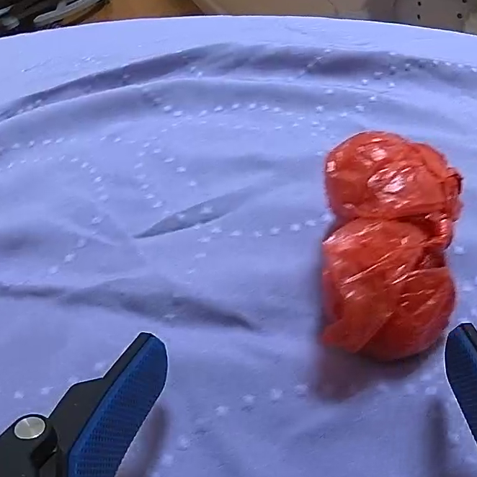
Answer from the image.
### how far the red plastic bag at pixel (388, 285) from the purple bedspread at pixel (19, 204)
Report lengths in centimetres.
16.5 centimetres.

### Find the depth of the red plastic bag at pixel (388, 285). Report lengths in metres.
0.118 metres.

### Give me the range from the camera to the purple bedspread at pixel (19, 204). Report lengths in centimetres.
17.3 centimetres.

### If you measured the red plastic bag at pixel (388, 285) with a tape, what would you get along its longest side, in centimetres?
7.3 centimetres.

